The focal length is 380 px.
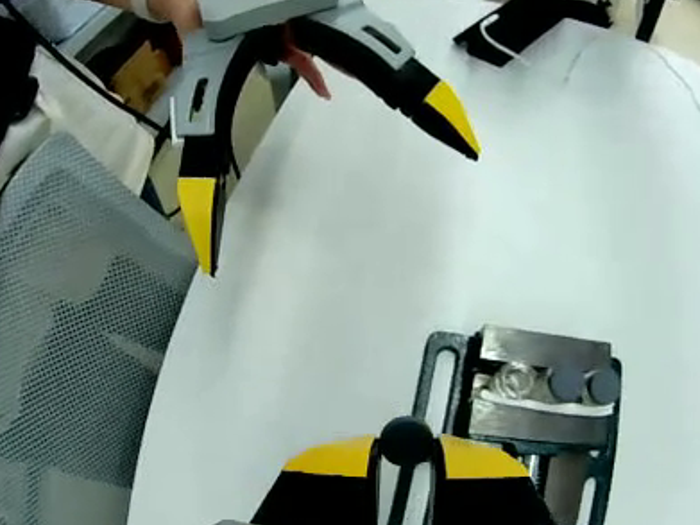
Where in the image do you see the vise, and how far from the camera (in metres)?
[435, 384], 0.222 metres

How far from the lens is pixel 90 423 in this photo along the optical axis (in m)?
0.220

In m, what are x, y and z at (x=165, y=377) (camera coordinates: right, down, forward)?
(-0.138, 0.084, 0.249)

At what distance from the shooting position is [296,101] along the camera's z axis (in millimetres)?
366

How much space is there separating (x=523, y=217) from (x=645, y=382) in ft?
0.517

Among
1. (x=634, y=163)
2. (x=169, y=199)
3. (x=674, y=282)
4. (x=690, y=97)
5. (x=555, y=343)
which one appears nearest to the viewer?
(x=555, y=343)

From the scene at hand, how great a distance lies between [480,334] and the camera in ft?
0.653

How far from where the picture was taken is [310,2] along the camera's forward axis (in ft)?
0.547

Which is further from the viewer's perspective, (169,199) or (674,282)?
(169,199)

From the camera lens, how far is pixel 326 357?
24.1cm

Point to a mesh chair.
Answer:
(40,343)

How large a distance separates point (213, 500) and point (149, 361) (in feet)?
0.405

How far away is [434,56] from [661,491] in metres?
0.470

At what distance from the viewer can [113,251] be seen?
0.246 meters

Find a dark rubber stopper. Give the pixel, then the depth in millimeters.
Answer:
(409, 441), 119 millimeters

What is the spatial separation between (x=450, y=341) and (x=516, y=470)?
0.155m

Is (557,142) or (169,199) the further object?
(169,199)

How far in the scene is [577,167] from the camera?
0.285m

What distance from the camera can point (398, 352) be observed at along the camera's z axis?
0.236 metres

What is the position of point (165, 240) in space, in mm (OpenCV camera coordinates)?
(-146, -16, 274)
